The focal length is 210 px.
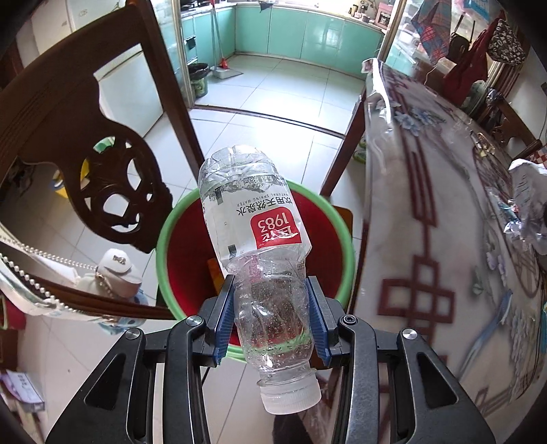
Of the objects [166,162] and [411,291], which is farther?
[166,162]

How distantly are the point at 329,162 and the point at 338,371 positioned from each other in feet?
3.977

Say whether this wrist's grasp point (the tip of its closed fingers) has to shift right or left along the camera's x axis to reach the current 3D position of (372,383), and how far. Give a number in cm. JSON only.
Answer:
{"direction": "right", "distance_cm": 3.2}

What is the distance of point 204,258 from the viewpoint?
0.368m

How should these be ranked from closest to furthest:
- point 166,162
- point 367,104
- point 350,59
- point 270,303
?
point 270,303
point 367,104
point 166,162
point 350,59

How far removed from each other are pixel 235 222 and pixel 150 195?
29.0 cm

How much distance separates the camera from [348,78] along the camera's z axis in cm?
188.0

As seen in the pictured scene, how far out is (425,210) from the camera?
0.646ft

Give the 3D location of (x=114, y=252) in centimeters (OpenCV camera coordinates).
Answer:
(-28.6, 5.2, 30.6)

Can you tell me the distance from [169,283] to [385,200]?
10.75 inches

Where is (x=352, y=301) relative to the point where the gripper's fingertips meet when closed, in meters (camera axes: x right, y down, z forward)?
(0.083, 0.042, 0.057)

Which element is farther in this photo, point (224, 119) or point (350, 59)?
point (350, 59)

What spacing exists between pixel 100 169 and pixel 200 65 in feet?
5.561

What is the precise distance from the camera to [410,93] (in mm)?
354

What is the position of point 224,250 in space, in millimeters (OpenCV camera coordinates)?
(-24, 14, 111)

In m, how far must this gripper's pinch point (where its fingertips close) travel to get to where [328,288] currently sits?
0.161

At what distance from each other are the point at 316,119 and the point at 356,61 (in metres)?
1.325

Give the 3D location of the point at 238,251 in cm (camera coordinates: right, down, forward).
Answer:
(-1.6, 1.4, 10.8)

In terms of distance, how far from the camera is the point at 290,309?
94mm

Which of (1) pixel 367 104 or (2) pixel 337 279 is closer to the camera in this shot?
(2) pixel 337 279

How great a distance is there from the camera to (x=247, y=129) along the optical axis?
1.288 m

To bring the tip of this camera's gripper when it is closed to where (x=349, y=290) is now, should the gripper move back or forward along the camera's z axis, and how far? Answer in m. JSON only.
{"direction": "forward", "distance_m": 0.086}

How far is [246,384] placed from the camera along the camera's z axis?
26.41 inches

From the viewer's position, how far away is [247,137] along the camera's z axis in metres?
1.253

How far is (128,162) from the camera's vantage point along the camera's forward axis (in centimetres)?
24.9

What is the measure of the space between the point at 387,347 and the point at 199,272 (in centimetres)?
33.1

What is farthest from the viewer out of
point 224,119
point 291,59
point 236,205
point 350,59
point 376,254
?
point 291,59
